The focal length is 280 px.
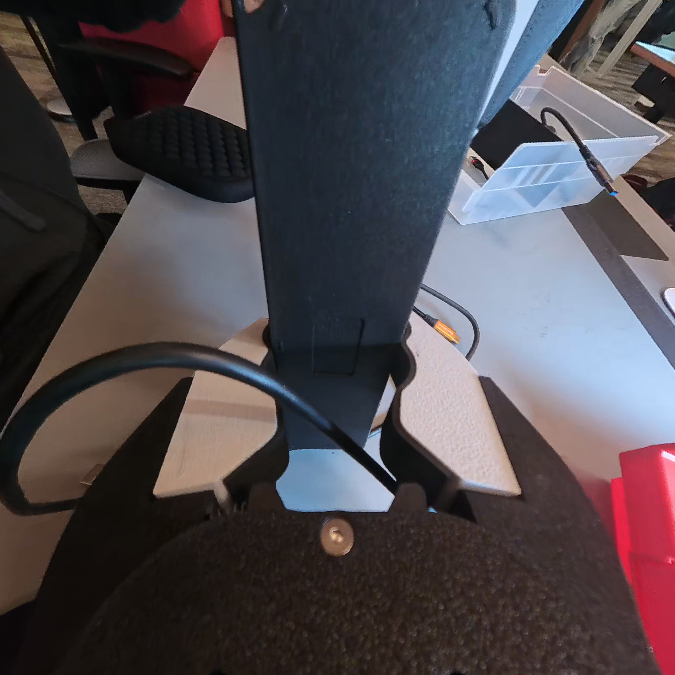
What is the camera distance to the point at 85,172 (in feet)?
1.209

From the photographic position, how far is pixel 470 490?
0.061 m

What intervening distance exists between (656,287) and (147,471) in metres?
0.549

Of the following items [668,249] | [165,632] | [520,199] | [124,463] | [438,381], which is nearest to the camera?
[165,632]

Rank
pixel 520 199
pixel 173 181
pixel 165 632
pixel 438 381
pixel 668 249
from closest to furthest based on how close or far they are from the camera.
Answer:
pixel 165 632 → pixel 438 381 → pixel 173 181 → pixel 520 199 → pixel 668 249

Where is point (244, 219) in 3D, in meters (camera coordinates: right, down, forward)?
(-0.098, -0.125, 0.299)

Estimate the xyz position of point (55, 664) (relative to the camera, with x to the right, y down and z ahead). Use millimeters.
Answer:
(-39, 46, 40)

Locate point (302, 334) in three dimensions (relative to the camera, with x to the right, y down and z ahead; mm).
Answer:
(-12, -1, 97)

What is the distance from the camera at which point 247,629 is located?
1.57 inches

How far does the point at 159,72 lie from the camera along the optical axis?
1.801ft

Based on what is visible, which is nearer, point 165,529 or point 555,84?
point 165,529

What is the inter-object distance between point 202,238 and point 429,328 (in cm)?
25.2

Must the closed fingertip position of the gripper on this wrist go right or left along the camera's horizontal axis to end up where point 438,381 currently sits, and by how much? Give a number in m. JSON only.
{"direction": "right", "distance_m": 0.032}

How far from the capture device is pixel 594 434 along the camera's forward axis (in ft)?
0.778

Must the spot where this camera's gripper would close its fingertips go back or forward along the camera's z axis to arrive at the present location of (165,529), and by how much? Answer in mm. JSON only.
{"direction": "back", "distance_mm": 90}

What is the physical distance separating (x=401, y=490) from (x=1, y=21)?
3850 millimetres

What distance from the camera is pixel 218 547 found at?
4.8 centimetres

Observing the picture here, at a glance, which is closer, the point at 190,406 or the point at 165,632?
the point at 165,632

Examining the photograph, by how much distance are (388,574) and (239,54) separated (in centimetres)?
9.0

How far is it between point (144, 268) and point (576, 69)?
443.5 centimetres

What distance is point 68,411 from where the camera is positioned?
0.593 feet

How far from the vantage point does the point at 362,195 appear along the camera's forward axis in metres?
0.065

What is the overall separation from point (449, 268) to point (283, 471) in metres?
0.298

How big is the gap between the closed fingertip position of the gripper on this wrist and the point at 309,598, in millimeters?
112

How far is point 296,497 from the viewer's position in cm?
17.8

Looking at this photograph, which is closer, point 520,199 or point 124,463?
point 124,463

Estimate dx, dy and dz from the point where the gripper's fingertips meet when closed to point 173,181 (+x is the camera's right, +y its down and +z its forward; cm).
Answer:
(-17.5, -15.9, 16.0)
